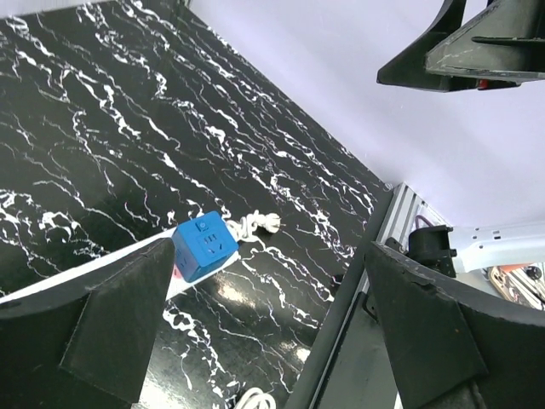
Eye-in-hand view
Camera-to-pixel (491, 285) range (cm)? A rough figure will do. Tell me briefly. It's about 82 centimeters away.
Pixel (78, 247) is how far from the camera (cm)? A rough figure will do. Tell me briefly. Looks like 41 centimeters.
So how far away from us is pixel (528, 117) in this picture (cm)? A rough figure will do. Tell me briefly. 65 centimeters or so.
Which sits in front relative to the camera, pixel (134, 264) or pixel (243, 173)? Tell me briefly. Pixel (134, 264) sits closer.
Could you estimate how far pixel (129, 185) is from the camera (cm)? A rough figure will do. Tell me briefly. 48 centimeters.
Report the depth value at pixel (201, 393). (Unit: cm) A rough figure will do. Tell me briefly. Roughly 39 centimeters.
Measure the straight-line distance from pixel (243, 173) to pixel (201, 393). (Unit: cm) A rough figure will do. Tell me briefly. 36 centimeters
